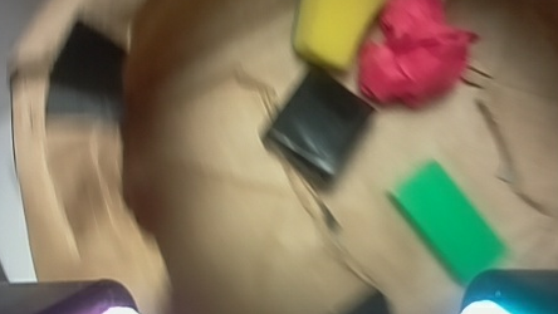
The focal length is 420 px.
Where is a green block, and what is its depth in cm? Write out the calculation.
Pixel: (434, 206)
Endpoints: (425, 241), (472, 204)
Size in pixels = √((472 - 425)² + (241 - 204)²) = 60 px
Actual size ≈ 3.1 cm
Depth = focal length × actual size / size in pixels = 420 × 3.1 / 60 = 21.7 cm
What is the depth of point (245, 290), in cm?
21.9
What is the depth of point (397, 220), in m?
0.22
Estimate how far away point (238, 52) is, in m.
0.23
